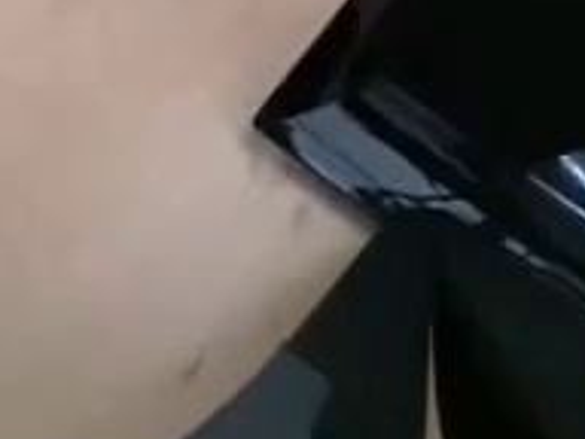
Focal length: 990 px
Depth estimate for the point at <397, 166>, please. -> 10.3 centimeters
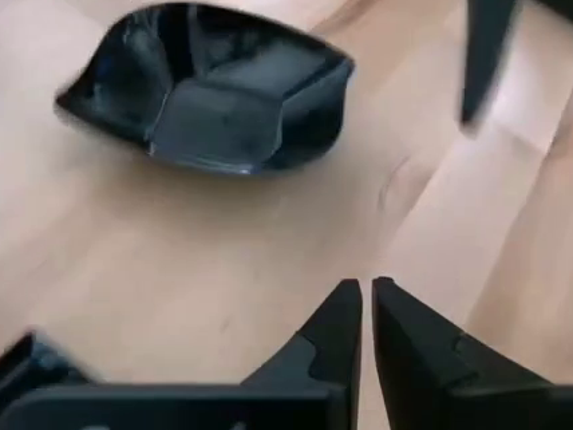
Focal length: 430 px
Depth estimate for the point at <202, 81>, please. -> 16.0 centimeters
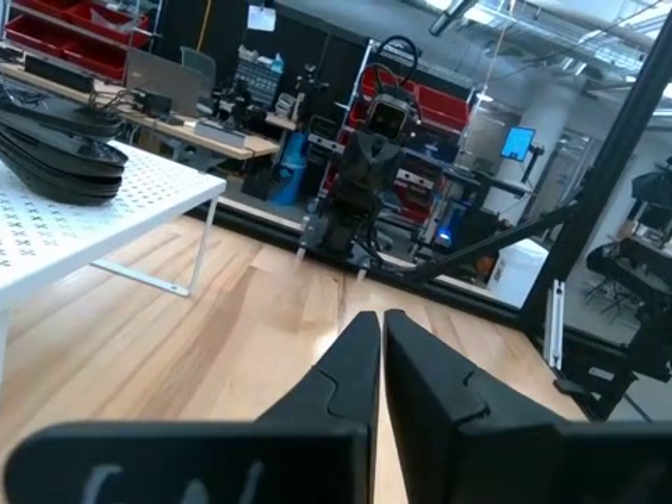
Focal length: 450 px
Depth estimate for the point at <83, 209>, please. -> 28.7 centimeters
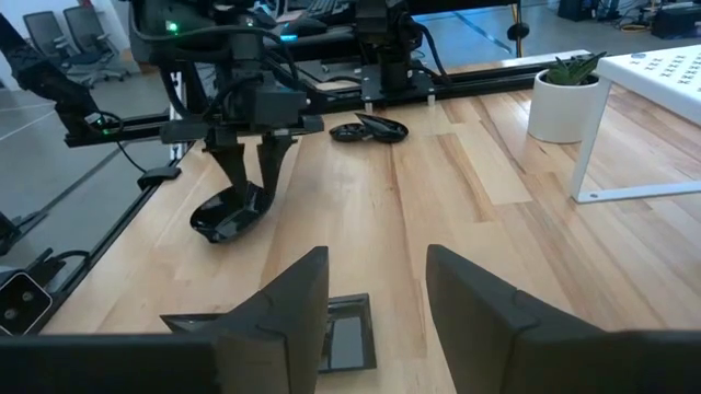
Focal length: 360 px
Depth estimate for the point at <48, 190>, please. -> 241.3 centimeters
